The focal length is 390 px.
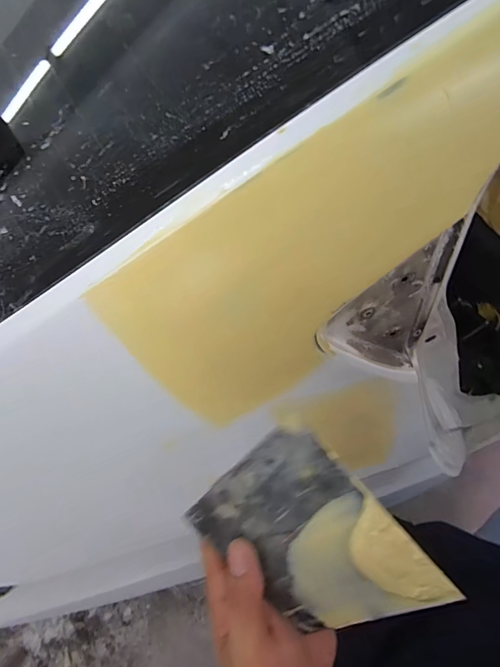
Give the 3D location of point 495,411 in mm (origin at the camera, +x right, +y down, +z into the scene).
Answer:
(744, 236, 1179)

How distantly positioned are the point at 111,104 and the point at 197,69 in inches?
3.09

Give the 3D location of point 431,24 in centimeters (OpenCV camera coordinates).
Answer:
(12.6, -21.3, 26.9)

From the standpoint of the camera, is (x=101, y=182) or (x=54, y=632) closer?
(x=101, y=182)

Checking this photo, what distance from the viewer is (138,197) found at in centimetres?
30.1

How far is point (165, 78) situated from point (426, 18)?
19.8 cm

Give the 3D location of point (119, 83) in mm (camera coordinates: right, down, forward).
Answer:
(-111, -214, 332)

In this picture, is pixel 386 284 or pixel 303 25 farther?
pixel 386 284

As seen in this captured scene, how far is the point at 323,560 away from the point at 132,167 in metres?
0.307

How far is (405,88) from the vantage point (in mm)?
269

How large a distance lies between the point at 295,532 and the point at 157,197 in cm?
24.8

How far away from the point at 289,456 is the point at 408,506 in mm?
1308

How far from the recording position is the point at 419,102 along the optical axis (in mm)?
275

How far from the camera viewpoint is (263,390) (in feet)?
1.243

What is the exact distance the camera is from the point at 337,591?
228 mm

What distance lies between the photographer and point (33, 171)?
0.338 meters

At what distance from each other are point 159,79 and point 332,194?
0.564ft

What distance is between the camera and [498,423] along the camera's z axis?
1.185m

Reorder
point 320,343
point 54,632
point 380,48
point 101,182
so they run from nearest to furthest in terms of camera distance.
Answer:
point 380,48
point 101,182
point 320,343
point 54,632

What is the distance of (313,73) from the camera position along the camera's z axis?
283mm

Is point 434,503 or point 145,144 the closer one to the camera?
point 145,144

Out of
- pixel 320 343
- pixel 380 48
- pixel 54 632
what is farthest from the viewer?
pixel 54 632

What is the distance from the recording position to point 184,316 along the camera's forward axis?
0.348 metres
